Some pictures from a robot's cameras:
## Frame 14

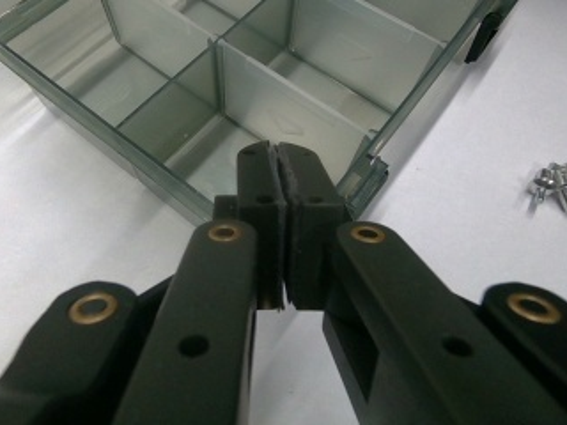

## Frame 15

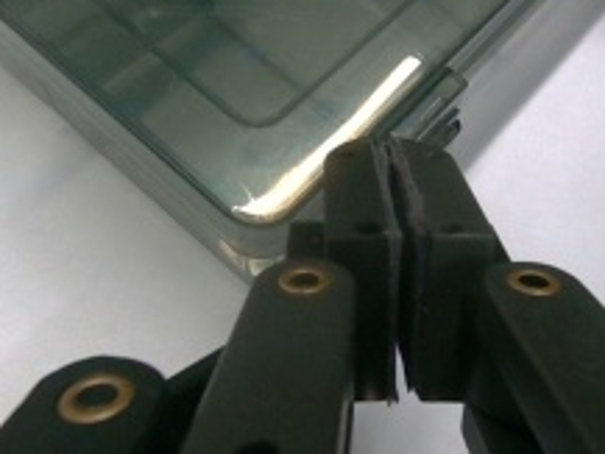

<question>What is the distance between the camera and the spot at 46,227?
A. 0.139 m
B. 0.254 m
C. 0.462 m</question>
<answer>A.</answer>
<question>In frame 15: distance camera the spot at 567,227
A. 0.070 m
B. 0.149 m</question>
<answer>B.</answer>
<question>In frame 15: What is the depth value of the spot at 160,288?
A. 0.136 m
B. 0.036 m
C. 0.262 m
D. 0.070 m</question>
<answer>A.</answer>
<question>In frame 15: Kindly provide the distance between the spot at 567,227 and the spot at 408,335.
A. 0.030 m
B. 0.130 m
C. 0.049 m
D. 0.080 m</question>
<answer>D.</answer>
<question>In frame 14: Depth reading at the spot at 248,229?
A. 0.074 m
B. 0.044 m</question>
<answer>A.</answer>
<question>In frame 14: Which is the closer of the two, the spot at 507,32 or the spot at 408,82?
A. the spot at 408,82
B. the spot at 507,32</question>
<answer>A.</answer>
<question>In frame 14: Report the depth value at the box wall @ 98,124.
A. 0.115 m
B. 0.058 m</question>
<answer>A.</answer>
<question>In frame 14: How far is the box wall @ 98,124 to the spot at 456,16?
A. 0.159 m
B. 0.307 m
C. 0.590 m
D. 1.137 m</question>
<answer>A.</answer>
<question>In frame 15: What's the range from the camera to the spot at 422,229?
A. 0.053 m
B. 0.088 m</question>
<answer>B.</answer>
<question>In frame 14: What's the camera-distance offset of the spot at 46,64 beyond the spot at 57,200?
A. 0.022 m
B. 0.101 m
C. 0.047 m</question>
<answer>A.</answer>
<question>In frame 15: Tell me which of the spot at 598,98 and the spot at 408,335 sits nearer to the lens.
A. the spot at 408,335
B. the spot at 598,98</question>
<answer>A.</answer>
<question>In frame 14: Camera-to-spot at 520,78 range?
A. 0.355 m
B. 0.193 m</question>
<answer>B.</answer>
